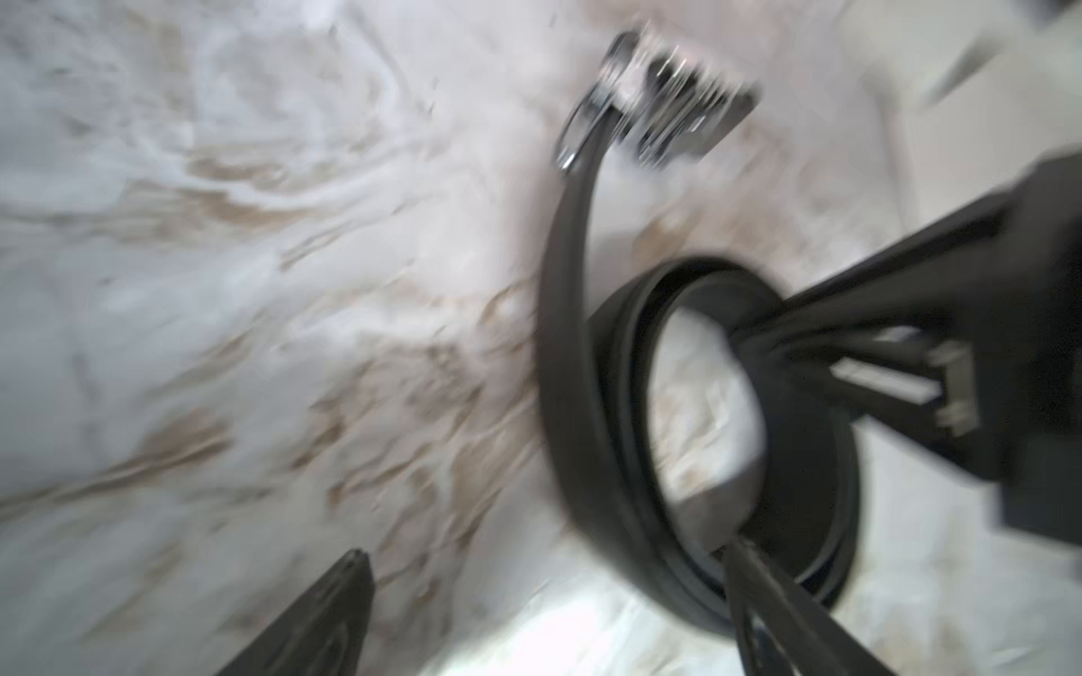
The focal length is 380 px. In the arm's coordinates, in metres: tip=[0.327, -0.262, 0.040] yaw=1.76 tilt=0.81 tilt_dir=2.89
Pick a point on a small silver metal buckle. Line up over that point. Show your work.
Small silver metal buckle: pixel (682, 104)
Where the gripper would land: (497, 542)
Gap right in the picture: about 0.066 m
Gap up in the picture: about 0.156 m
Picture right, in the arm's axes = (cos(yaw), sin(yaw)) = (cos(1.76), sin(1.76)) = (-0.188, 0.982)
Picture up, in the arm's axes = (-sin(yaw), cos(yaw)) = (-0.982, -0.188)
Move = gap right * picture right + gap up * picture up = 0.066 * (-0.188, 0.982) + 0.156 * (-0.982, -0.188) = (-0.166, 0.035) m
Target = tip + move = (0.327, -0.262) + (-0.166, 0.035) = (0.161, -0.227) m
Length of the move = sqrt((-0.166)^2 + 0.035^2) = 0.170 m
Already lined up (within 0.02 m)? 0.170 >= 0.02, so no
